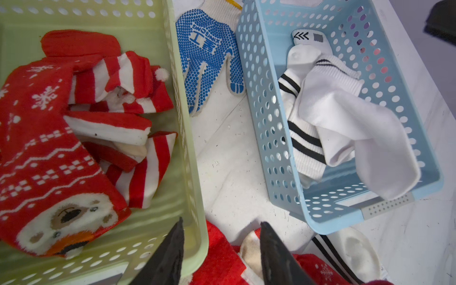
Is the pixel column number of the white sock at (358, 126) lower than that of the image's centre column?
no
With pixel columns counted from the left edge, is the centre column minus the green basket at (138, 21)'s column negative or positive?
positive
In the horizontal range covered by the white sock at (358, 126) and the blue-dotted glove, is the blue-dotted glove at the left or right end?
left
